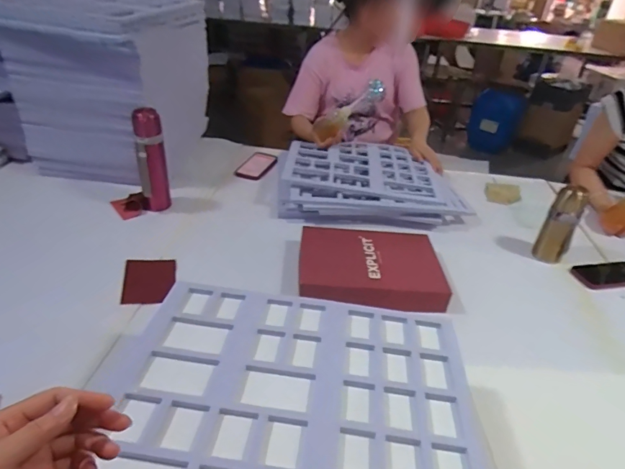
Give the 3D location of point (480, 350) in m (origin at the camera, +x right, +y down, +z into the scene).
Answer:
(0.306, 0.212, 0.758)

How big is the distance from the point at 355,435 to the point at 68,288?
1018 mm

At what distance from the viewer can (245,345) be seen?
55.8cm

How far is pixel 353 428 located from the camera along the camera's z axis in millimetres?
466

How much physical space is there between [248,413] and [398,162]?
3.245 ft

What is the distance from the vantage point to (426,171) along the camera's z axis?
4.177 feet

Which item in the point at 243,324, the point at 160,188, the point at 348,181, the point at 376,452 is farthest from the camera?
the point at 348,181

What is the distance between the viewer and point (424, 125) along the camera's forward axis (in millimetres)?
1519

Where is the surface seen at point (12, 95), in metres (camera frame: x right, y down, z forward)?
(-0.740, -0.344, 1.027)

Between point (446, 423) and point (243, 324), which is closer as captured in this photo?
point (446, 423)

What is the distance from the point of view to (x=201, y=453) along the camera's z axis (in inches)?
16.81

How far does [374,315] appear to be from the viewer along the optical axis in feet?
2.076

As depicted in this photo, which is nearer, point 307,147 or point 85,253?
point 85,253

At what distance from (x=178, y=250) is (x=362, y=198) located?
0.556 metres

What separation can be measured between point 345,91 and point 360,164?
0.490 metres

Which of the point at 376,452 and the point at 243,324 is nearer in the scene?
the point at 376,452

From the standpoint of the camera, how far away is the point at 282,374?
52.5 centimetres

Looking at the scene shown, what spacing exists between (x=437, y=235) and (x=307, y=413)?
29.32 inches

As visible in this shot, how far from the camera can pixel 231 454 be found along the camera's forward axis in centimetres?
42.7

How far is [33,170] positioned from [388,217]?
1.013 metres

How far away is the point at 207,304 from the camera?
0.639 meters

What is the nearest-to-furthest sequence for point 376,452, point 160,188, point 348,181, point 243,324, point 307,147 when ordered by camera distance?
point 376,452, point 243,324, point 160,188, point 348,181, point 307,147

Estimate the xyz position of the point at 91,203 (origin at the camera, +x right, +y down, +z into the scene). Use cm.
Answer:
(-56.2, -7.8, 105.8)
